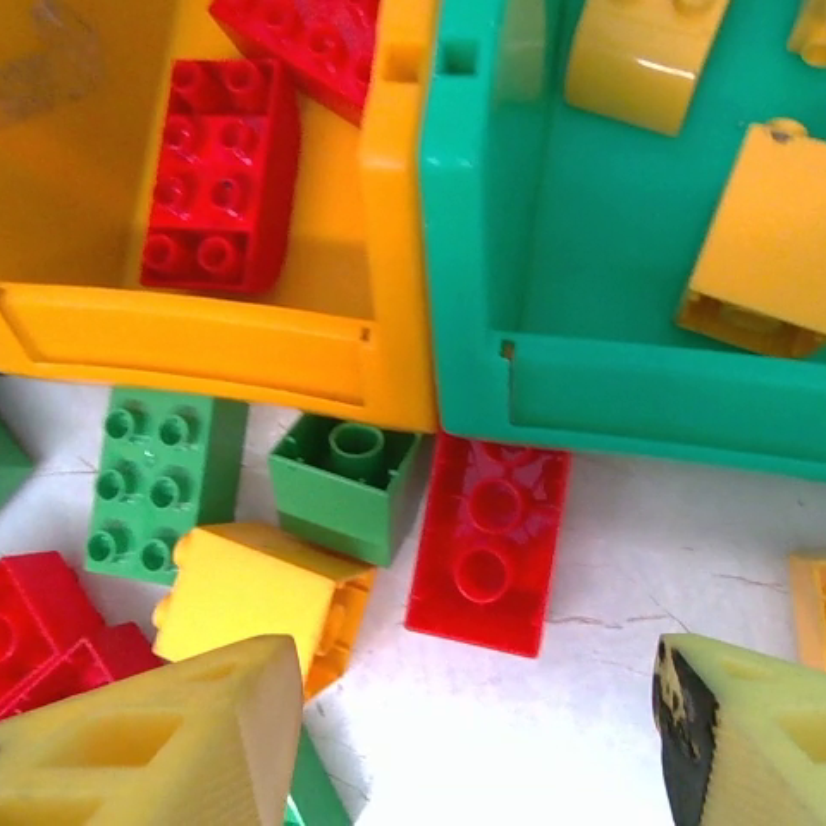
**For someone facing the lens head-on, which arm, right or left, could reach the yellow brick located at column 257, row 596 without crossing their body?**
right

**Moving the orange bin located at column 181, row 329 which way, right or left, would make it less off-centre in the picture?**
right

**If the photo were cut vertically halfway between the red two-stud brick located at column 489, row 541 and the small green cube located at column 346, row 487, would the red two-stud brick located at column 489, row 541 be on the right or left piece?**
right

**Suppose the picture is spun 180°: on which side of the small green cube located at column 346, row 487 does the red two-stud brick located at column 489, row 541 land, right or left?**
left

